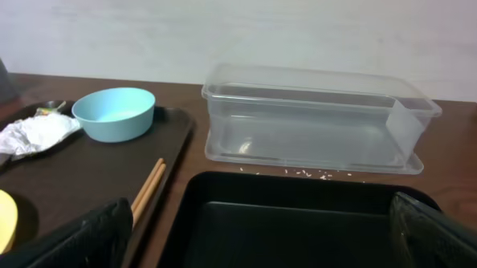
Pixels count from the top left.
If I poke the light blue bowl at column 113, row 112 on its right side, will it slide toward the centre of the photo?
No.
Placing a thin print of this photo face down on a lightbox and looking down through the paper, which side would the light blue bowl at column 113, row 112 appear on: right or left?
Right.
